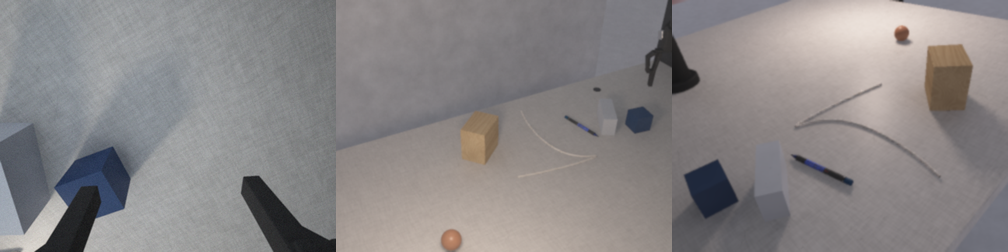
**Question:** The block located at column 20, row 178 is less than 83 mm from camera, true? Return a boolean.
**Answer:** False

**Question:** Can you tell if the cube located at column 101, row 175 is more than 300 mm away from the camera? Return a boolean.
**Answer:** False

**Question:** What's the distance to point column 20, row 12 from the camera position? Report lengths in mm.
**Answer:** 163

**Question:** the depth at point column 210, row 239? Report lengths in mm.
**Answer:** 273

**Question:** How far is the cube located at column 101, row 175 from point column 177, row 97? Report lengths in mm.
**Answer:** 104

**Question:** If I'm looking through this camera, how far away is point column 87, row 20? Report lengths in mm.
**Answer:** 167

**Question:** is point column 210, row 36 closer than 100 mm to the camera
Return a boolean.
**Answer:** False

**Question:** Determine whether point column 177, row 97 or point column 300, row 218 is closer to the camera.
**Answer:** point column 177, row 97

